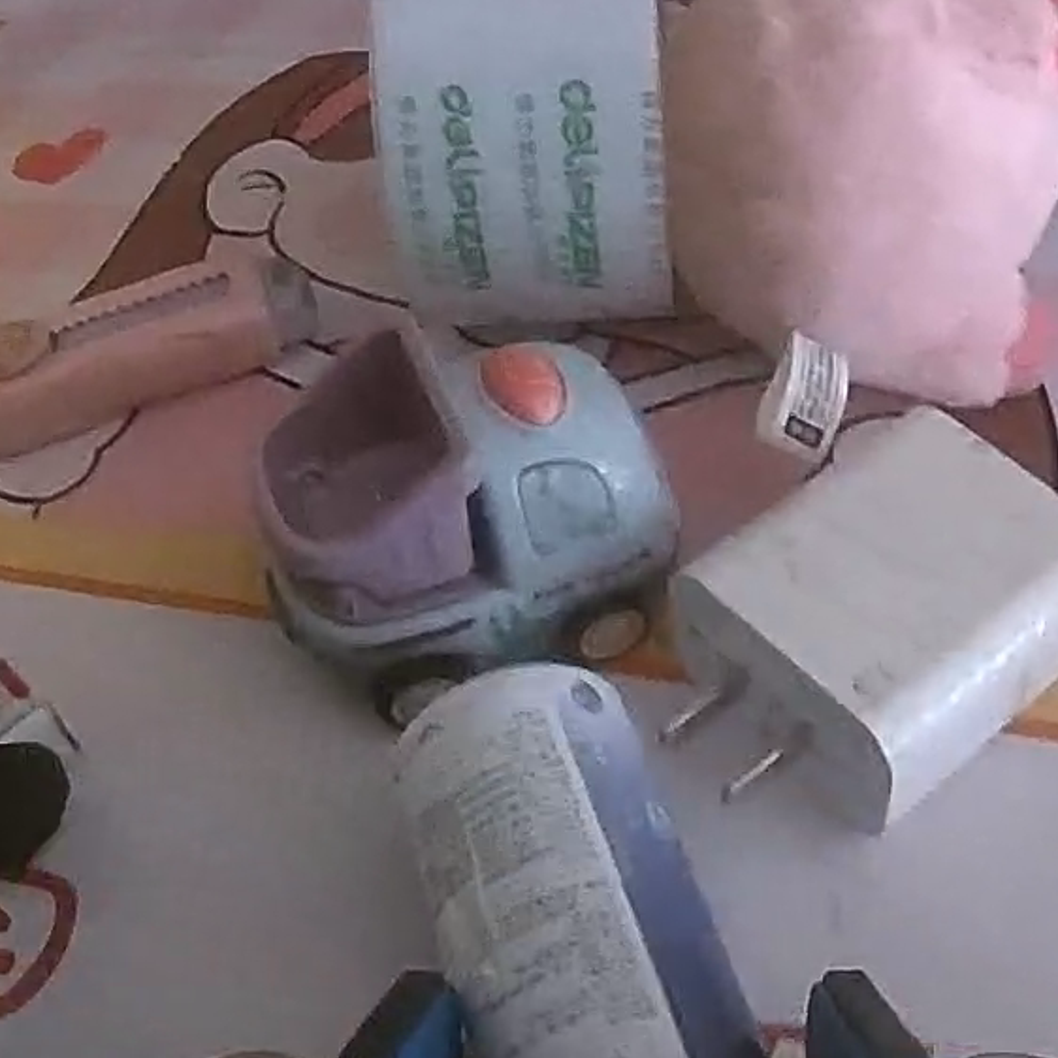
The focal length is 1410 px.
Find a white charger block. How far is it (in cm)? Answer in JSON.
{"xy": [915, 593], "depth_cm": 18.7}
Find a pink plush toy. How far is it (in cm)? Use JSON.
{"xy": [863, 100], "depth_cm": 19.5}
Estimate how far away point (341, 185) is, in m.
0.297
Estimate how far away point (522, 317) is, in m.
0.237
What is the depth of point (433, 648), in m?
0.201
